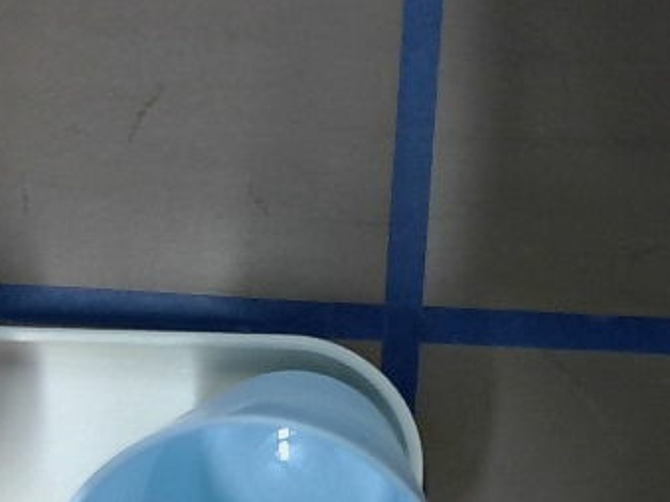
<question>What's the z-distance of the surface at (52, 267) from the camera?</question>
<answer>24.7 cm</answer>
<question>How far off is the surface at (313, 350) from whoever took this picture?</question>
<answer>23.5 cm</answer>
<question>Does the gap between the lens and the surface at (251, 48) exceed 30 cm? Return a boolean.</question>
<answer>false</answer>
<question>Quick one: depth of the surface at (135, 501)?</question>
<answer>20.6 cm</answer>
<question>Okay, the surface at (301, 168) versus the surface at (360, 447): which one's closer to the camera?</question>
<answer>the surface at (360, 447)</answer>
